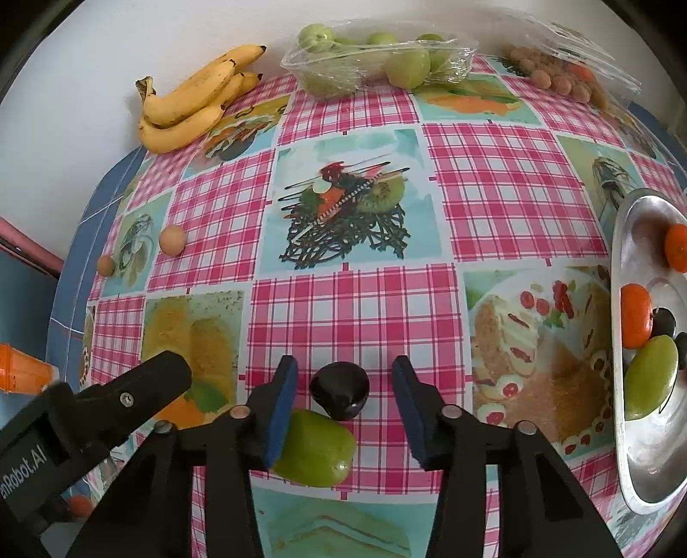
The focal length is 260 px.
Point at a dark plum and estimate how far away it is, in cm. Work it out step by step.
Location: (340, 389)
Opposite edges: (322, 407), (363, 368)
Size in pixels = sqrt((363 - 322)**2 + (407 - 368)**2) = 57 px
Actual size ~ 2.6 cm
Distance from the camera = focal length * actual size / size in pixels = 260 * 2.6 / 57 = 11.9 cm
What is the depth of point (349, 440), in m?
0.102
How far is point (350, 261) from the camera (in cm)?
15.2
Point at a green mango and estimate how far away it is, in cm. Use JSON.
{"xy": [316, 447], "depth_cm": 9.6}
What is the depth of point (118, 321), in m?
0.197
